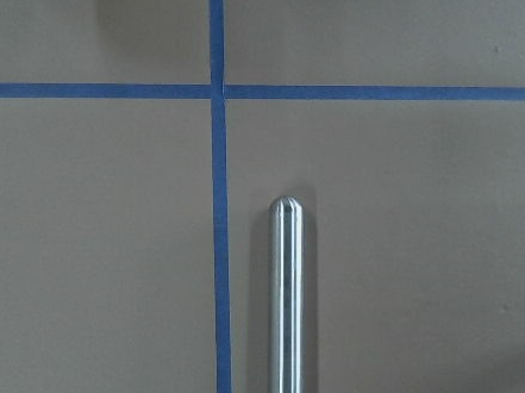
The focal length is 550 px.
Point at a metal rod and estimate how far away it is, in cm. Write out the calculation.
Location: (285, 337)
Edges: (270, 328), (301, 328)
Size in the image = 301 - 270 = 31 px
True size ~ 2.1 cm
Distance = focal length * true size / size in the image = 550 * 2.1 / 31 = 37.3 cm
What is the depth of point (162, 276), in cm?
37.6
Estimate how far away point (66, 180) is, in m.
0.37
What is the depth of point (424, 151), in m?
0.40
